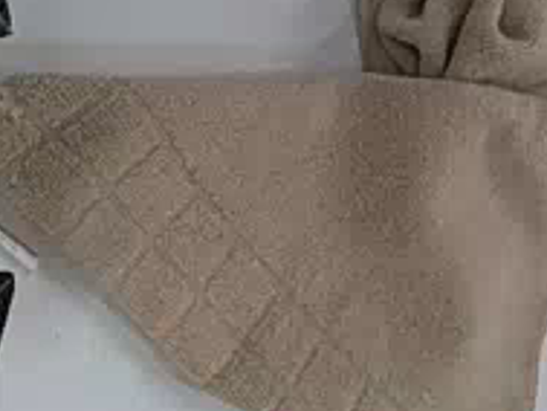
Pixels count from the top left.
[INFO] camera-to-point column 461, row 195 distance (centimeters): 30.0
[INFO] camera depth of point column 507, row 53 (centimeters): 28.1
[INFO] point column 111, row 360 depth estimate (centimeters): 25.7
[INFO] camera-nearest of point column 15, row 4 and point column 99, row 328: point column 15, row 4
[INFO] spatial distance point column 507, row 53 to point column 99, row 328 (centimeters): 21.2
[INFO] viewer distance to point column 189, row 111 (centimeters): 24.9
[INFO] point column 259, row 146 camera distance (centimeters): 26.8
